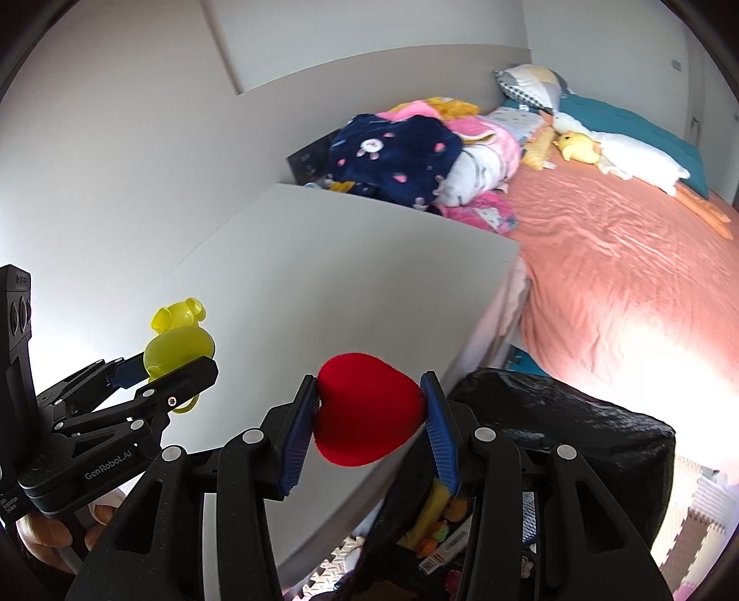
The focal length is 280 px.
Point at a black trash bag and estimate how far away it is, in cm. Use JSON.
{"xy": [568, 414], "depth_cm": 25.6}
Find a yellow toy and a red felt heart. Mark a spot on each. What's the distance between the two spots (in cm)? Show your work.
Yellow toy: pixel (180, 341), depth ≈ 14.3 cm
Red felt heart: pixel (373, 407), depth ≈ 10.1 cm
Difference across the image ≈ 11.7 cm
Depth difference = 14.3 - 10.1 = 4.2 cm
Total distance = √(difference across the image² + depth difference²) = √(11.7² + 4.2²) = 12.4 cm
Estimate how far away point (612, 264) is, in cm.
54.2
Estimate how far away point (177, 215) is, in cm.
39.8
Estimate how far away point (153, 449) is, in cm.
7.7
